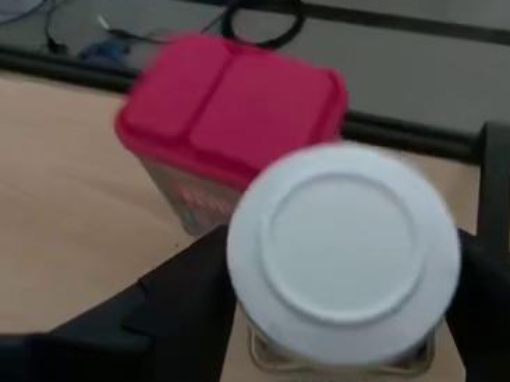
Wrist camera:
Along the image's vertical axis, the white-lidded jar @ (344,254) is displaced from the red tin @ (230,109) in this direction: down.
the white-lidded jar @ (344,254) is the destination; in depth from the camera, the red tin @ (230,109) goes closer
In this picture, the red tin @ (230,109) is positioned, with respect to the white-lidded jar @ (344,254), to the left.
